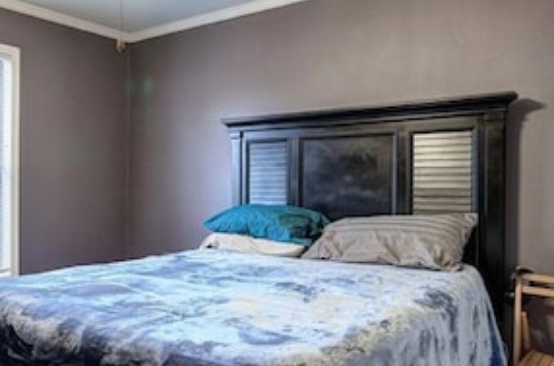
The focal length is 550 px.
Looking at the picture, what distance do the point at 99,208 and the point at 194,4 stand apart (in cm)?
179

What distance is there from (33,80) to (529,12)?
3.12m

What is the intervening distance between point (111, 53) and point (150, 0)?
834mm

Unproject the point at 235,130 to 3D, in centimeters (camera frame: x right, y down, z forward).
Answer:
(-33, -38, 407)

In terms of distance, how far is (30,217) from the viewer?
12.5ft

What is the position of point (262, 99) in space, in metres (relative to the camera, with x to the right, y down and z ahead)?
(-0.14, -0.60, 4.09)

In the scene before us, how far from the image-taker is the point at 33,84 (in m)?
3.83

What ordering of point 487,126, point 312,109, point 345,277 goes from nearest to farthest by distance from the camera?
point 345,277 < point 487,126 < point 312,109

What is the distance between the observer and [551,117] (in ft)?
10.7

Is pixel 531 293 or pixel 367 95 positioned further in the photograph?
pixel 367 95

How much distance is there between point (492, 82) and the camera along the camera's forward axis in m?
3.40

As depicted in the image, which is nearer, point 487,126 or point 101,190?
point 487,126

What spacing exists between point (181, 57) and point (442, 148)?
2.15 meters

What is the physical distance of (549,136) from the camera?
10.7 ft

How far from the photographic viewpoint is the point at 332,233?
3.33 metres

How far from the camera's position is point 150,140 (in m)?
4.60

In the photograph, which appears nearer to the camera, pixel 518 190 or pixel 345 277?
pixel 345 277

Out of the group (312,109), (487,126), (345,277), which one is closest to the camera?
(345,277)

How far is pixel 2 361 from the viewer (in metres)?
1.84

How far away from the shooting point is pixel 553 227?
325 centimetres

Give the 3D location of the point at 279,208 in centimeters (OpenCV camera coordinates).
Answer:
(-1, 16, 365)

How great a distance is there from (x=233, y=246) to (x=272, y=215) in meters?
0.31

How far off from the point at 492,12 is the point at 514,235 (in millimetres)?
1217
